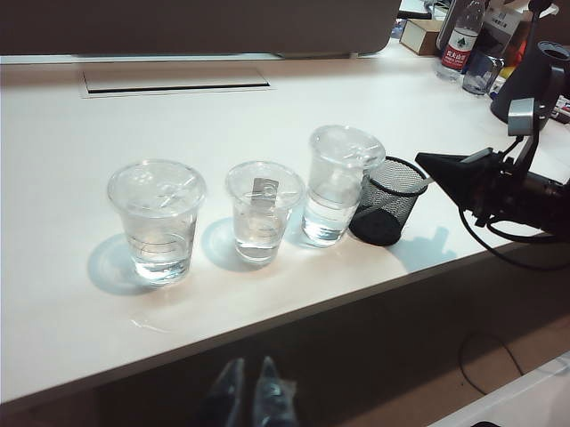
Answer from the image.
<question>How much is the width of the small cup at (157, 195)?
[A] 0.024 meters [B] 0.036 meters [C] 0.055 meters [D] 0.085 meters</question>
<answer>[D] 0.085 meters</answer>
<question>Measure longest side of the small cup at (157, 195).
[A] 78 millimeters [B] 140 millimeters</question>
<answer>[B] 140 millimeters</answer>
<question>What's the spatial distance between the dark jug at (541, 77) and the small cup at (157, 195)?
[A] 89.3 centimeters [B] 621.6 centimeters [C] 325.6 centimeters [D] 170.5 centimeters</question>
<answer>[A] 89.3 centimeters</answer>
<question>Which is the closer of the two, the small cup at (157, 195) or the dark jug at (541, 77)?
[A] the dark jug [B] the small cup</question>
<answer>[B] the small cup</answer>
